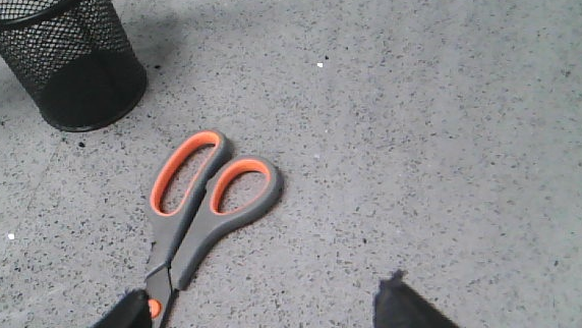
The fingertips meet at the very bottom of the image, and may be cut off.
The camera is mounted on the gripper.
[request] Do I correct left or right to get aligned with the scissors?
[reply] Left
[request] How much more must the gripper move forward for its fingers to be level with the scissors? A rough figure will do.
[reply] 16 centimeters
